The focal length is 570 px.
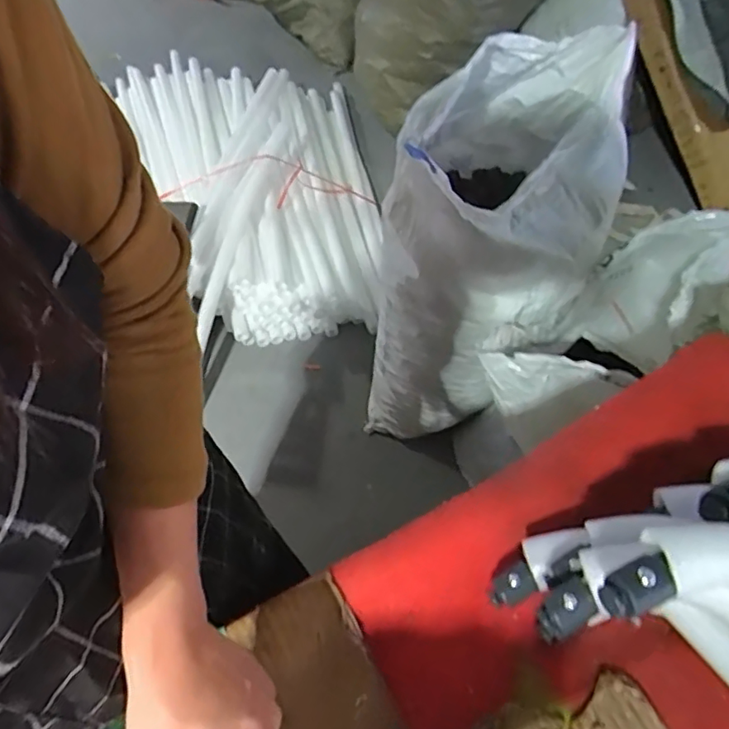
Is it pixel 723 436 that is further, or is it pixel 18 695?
pixel 723 436

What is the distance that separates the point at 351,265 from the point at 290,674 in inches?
45.12

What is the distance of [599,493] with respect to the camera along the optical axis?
46.6 centimetres

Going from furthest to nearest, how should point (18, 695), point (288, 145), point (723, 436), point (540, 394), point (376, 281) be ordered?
point (288, 145), point (376, 281), point (540, 394), point (723, 436), point (18, 695)

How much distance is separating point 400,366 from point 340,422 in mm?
311

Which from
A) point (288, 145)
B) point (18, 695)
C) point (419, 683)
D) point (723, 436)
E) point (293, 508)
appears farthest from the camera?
point (288, 145)

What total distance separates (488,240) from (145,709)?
616 mm

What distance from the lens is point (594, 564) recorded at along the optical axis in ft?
1.133

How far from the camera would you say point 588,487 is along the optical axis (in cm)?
46.2

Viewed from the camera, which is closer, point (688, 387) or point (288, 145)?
point (688, 387)

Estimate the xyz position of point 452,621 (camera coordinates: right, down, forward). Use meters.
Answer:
(0.064, 0.188, 0.417)

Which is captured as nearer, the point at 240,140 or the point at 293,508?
the point at 293,508

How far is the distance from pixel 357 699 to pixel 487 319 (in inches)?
23.65

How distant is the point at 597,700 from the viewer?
1.271 feet

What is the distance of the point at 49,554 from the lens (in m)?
0.174

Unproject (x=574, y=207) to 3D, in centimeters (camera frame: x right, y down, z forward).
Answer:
(29.1, -21.8, 79.1)

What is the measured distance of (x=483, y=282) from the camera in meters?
0.815

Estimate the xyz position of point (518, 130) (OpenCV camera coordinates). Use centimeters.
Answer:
(25.6, -39.0, 94.9)

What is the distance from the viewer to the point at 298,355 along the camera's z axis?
1.426 meters

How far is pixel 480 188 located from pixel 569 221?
285 mm

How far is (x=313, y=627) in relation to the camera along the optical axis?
1.345ft

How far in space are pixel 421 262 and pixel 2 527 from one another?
709 millimetres

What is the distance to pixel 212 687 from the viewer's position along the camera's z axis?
0.293 metres
